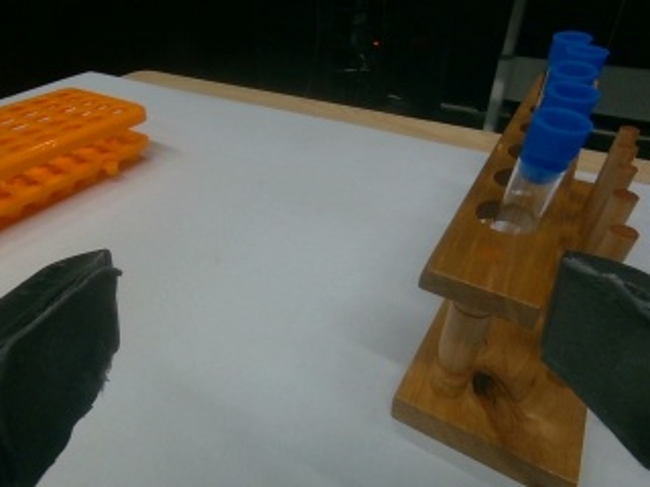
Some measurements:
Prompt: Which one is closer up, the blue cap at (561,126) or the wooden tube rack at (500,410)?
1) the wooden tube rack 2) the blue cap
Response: 2)

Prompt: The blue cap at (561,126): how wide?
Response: 15 mm

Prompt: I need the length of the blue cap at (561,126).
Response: 23 mm

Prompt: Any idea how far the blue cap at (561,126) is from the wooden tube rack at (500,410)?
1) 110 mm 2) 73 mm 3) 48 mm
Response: 1)

